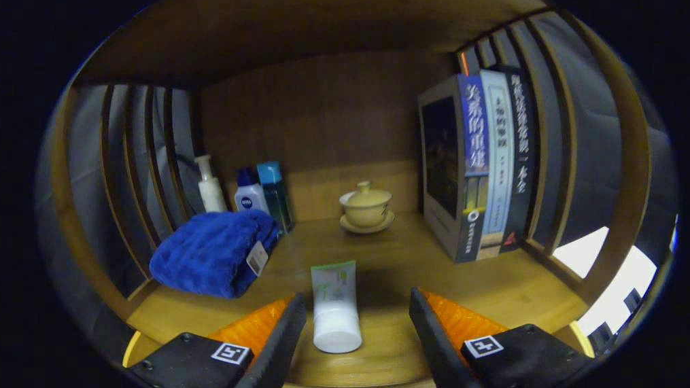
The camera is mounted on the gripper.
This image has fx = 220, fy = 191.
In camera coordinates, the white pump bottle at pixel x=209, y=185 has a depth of 53 cm.
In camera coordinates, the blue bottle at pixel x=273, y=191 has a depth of 51 cm.
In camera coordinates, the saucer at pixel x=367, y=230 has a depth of 48 cm.
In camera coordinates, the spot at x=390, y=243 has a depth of 44 cm.
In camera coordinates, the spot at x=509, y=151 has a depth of 28 cm.
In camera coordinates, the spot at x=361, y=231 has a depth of 48 cm.
